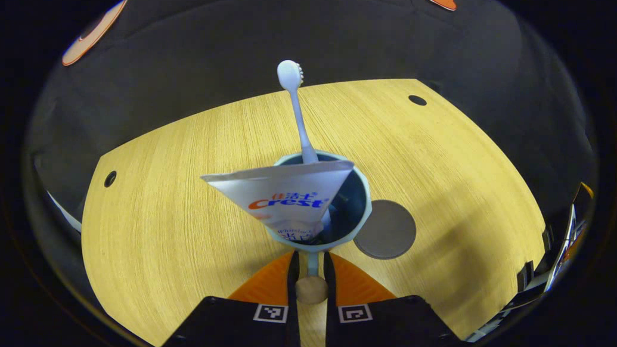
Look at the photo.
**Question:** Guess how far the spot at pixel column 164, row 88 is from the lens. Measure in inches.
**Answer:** 10.6 inches

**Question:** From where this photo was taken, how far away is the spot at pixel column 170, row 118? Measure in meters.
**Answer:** 0.348 meters

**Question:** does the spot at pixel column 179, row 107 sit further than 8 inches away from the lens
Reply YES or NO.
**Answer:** YES

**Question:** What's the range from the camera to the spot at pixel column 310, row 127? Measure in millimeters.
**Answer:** 327 millimeters

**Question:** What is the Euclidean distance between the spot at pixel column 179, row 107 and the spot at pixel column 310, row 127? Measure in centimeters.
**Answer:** 30.8 centimeters

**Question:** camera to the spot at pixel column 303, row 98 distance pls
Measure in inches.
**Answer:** 14.9 inches

